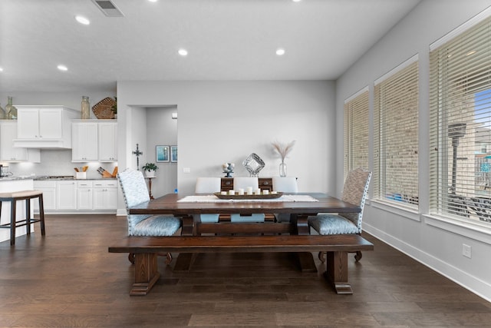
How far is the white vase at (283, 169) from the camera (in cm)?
554.3
